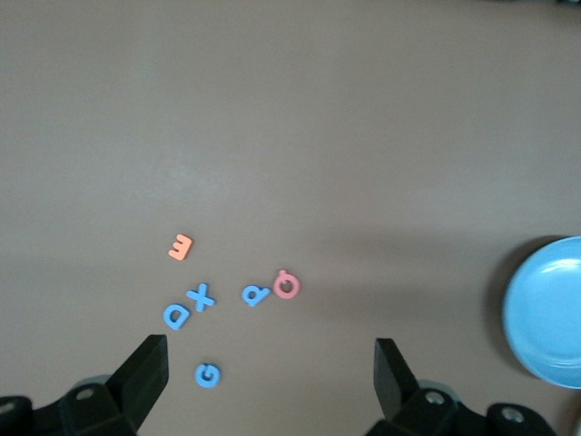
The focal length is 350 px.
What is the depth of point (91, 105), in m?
0.47
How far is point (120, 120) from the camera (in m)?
0.47
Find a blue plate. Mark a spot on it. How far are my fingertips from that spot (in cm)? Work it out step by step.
Where the fingertips would meet: pixel (271, 355), depth ≈ 16.4 cm
Blue plate: pixel (541, 315), depth ≈ 46.9 cm
Ahead = object depth - fingertip depth = 46.9 - 16.4 = 30.5 cm
Right of the fingertips ≈ 34.4 cm
Down from the fingertips ≈ 6.4 cm
Total distance = √(ahead² + right² + down²) = √(30.5² + 34.4² + 6.4²) = 46.4 cm
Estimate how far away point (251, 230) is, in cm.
47.2
